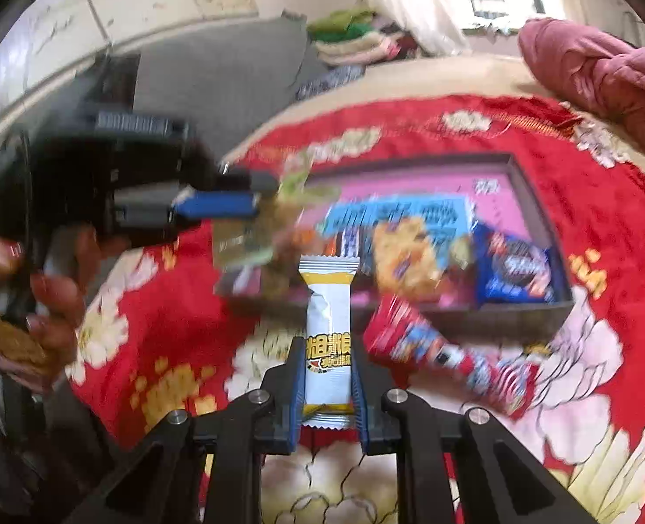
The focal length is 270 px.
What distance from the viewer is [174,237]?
0.553ft

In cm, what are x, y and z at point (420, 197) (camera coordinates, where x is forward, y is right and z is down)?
(28.9, 11.2, -7.5)

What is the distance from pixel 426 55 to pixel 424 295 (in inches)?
99.86

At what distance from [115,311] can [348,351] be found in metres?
0.39

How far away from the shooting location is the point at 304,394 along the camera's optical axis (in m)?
0.10

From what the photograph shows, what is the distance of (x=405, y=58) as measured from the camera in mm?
1375

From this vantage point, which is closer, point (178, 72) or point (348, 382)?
point (348, 382)

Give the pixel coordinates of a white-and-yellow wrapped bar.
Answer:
(328, 341)

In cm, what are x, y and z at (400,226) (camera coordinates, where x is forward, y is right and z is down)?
(21.8, 6.5, -3.0)

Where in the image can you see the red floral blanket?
[617,214]

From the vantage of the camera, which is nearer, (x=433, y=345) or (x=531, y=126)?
(x=433, y=345)

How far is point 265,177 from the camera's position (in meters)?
0.16

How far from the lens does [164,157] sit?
0.329ft

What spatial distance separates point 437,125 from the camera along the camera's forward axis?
0.41m

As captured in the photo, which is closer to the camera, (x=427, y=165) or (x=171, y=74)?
(x=427, y=165)

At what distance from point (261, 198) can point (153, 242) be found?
0.08 meters

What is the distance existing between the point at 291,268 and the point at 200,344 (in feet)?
0.40

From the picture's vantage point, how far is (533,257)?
5.66 inches

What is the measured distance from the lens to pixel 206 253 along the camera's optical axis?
0.38 meters
